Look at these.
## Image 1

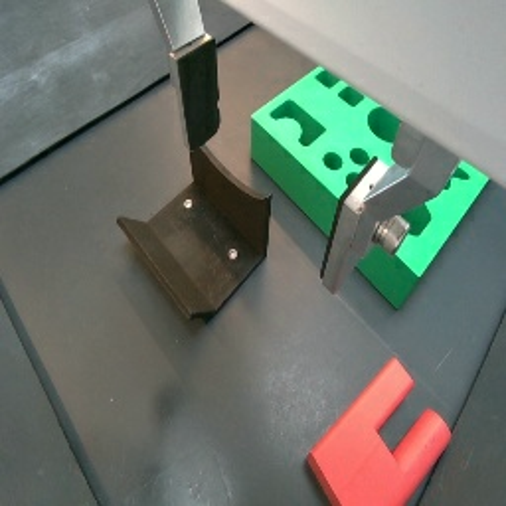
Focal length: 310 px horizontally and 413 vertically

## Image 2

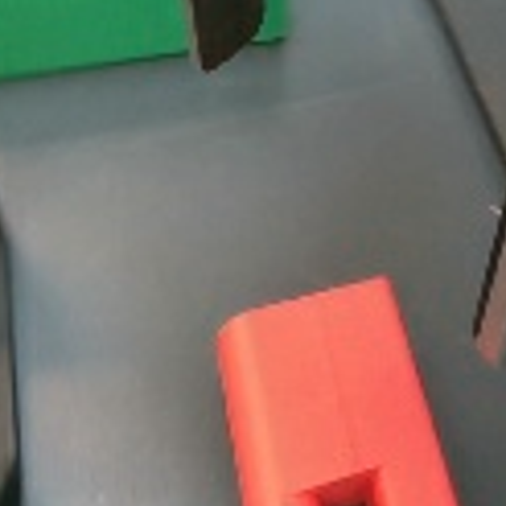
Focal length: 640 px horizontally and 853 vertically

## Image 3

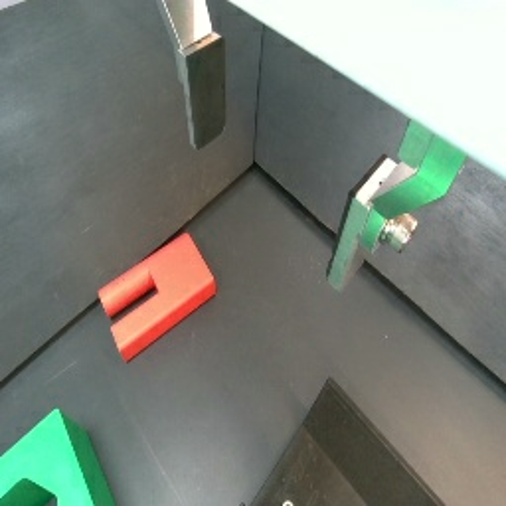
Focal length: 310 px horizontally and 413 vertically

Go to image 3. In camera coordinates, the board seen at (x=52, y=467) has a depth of 20.7 centimetres.
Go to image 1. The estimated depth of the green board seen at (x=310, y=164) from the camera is 33.7 centimetres.
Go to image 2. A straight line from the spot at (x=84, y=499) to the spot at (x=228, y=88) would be 15.0 centimetres long.
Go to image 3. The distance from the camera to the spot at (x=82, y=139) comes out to 30.1 centimetres.
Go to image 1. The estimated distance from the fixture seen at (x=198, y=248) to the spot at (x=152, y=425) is 14.1 centimetres.
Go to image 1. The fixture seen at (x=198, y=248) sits 33.9 centimetres from the camera.
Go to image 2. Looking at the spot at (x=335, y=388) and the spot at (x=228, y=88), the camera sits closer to the spot at (x=335, y=388).
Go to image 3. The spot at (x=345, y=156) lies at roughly 34.8 centimetres from the camera.
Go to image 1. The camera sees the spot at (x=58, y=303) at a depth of 31.6 centimetres.
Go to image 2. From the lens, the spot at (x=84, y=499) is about 21.4 centimetres away.
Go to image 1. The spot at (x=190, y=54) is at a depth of 15.0 centimetres.
